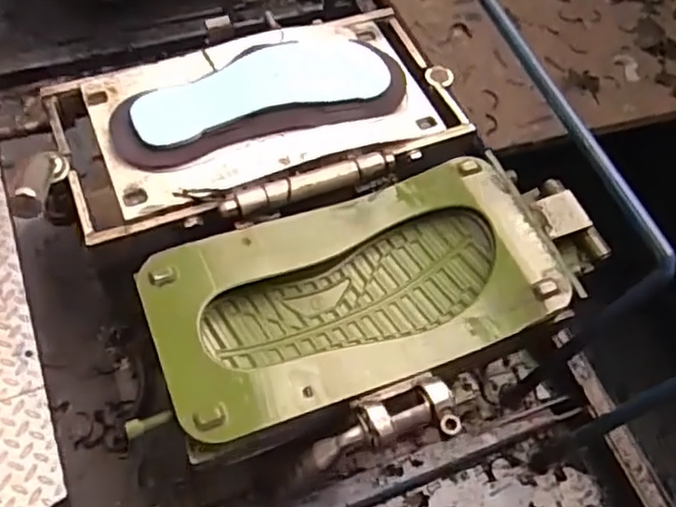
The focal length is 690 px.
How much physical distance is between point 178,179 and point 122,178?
0.050 m

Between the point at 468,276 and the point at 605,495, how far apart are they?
0.269 m

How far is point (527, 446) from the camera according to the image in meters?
0.688

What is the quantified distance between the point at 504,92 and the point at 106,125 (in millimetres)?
534

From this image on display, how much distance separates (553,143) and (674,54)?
0.325 m

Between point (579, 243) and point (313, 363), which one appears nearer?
point (313, 363)

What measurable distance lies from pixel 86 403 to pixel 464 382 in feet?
1.231

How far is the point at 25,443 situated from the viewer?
4.198ft

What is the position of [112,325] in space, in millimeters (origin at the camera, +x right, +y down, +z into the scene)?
(-229, 73, 700)

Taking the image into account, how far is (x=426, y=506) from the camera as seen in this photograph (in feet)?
2.137

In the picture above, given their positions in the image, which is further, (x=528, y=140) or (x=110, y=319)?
(x=528, y=140)

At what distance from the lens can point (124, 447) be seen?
0.640m

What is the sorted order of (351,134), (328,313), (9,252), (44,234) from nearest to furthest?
(328,313)
(351,134)
(44,234)
(9,252)

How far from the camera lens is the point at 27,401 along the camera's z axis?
1.323 m

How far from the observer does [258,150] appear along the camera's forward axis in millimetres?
626

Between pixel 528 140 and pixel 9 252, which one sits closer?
pixel 528 140

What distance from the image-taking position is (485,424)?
695mm

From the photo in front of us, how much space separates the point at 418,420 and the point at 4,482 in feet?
3.385

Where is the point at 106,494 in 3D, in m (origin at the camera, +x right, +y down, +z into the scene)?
(-0.212, 0.220, 0.629)

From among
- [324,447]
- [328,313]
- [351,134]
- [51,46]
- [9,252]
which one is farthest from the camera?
[9,252]

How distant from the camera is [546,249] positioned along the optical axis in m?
0.591

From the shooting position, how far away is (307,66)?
26.10 inches

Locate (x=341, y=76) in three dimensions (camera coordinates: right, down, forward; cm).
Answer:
(0.4, -17.0, 66.4)
